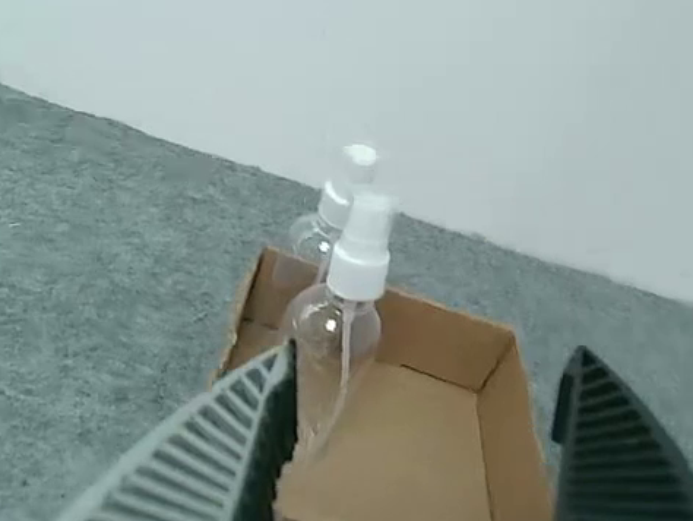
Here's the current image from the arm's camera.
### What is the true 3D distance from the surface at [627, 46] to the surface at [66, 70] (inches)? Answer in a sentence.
The real-world distance between the surface at [627, 46] and the surface at [66, 70] is approximately 19 in.

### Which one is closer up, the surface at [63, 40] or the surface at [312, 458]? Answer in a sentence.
Of the surface at [63, 40] and the surface at [312, 458], nearest the camera position is the surface at [312, 458].

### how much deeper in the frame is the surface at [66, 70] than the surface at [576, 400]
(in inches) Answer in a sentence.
From the viewpoint, the surface at [66, 70] is farther than the surface at [576, 400] by approximately 19 in.

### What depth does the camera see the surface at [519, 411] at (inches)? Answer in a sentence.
From the lens, the surface at [519, 411] is about 16 in away.

